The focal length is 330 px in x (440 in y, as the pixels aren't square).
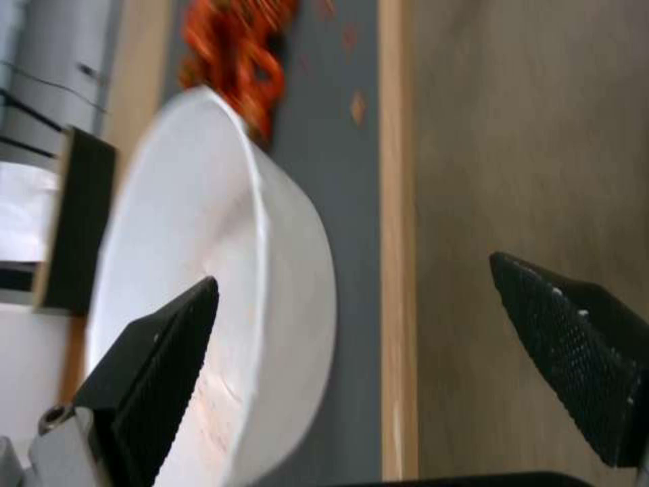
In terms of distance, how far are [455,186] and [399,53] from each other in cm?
79.0

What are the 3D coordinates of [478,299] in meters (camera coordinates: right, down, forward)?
(0.410, 0.112, 0.881)

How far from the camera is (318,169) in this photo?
10.72 inches

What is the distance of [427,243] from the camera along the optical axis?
981 mm

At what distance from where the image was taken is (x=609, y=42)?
0.801m

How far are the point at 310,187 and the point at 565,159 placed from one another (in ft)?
2.723

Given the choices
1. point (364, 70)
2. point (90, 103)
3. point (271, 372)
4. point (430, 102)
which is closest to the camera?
point (271, 372)

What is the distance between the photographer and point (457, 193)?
95.5 cm

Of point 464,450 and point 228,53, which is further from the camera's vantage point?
point 464,450

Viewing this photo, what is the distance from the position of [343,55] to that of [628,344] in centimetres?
24.4

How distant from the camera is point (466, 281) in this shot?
90.7cm

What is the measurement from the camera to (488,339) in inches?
33.46

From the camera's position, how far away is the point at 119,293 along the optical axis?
308 millimetres

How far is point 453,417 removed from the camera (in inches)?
34.34

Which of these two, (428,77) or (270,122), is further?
(428,77)

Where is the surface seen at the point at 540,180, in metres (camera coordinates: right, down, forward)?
(0.553, -0.122, 0.845)

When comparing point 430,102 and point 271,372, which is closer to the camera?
point 271,372

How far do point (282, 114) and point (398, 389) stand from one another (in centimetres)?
20.3

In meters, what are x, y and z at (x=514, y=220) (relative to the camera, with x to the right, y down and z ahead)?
(0.497, -0.046, 0.864)

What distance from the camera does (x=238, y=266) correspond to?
31.4 cm

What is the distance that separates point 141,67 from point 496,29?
3.066 feet

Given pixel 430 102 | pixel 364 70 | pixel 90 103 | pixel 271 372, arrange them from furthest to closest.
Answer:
pixel 430 102
pixel 90 103
pixel 364 70
pixel 271 372

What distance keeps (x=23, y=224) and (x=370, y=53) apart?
628 millimetres
